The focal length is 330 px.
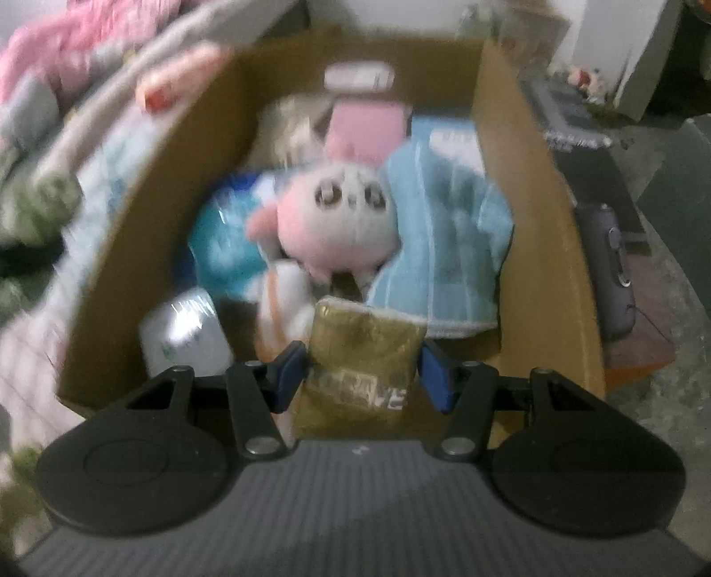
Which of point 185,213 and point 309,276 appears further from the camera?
point 185,213

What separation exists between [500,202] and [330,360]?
6.10 inches

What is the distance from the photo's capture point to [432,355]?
0.11 m

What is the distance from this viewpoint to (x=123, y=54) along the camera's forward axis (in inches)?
23.15

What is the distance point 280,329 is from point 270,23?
1.50 metres

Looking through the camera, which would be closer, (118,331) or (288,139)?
(118,331)

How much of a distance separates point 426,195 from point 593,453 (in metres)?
0.17

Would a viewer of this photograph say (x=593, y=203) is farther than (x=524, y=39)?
No

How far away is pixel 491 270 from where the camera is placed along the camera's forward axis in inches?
8.55

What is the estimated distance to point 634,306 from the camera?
0.29 meters

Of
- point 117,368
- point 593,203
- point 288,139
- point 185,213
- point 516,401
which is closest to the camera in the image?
point 516,401

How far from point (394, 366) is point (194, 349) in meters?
0.14

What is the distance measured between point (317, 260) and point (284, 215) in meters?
0.04

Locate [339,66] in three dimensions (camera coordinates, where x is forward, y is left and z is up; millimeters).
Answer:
(308, 25, 223)

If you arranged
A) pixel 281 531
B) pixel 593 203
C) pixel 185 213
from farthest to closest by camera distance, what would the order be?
pixel 593 203, pixel 185 213, pixel 281 531

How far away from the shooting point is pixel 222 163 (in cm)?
30.7

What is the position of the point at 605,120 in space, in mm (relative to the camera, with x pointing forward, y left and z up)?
(1007, -1023, 642)

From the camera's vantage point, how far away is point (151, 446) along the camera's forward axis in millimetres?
48

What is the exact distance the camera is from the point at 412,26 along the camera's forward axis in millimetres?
1487

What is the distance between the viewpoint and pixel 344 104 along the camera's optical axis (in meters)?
0.33

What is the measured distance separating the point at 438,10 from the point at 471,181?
183.0 cm

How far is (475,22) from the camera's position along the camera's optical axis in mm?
1169

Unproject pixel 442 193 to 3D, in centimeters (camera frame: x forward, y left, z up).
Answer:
(20.1, -5.1, 5.1)
